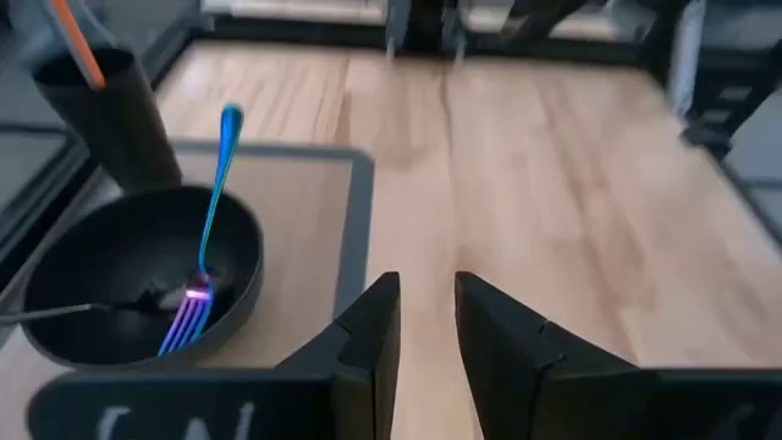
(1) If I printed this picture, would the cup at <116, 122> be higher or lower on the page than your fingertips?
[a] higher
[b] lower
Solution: [a]
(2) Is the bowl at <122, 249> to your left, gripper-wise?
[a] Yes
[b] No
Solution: [a]
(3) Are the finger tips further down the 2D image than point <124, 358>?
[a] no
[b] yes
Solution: [a]
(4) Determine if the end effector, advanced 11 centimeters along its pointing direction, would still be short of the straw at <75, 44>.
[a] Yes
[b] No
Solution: [a]
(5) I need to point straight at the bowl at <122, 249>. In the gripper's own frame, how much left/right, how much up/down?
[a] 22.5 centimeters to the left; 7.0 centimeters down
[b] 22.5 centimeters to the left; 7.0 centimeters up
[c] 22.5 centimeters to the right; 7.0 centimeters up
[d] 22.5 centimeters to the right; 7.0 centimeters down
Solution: [a]
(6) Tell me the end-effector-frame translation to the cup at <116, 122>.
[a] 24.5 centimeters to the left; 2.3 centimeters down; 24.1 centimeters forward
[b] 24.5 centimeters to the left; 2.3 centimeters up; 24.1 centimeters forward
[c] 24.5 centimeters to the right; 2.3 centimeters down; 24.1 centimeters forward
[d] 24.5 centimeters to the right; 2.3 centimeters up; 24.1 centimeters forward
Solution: [b]
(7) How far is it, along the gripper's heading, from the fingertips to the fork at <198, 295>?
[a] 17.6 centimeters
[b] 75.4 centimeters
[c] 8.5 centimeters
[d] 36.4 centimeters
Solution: [a]
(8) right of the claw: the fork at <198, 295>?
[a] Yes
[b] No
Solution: [b]
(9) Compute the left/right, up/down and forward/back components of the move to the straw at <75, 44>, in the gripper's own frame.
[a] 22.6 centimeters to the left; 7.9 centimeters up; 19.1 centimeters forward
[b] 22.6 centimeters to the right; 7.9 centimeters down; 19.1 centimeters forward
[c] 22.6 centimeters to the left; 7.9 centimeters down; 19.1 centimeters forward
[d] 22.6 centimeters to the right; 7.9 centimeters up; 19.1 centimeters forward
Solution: [a]
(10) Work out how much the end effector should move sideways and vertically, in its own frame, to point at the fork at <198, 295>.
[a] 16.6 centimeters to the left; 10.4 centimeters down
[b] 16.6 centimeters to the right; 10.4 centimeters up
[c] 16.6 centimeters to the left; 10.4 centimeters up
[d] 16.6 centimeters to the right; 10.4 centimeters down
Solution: [a]
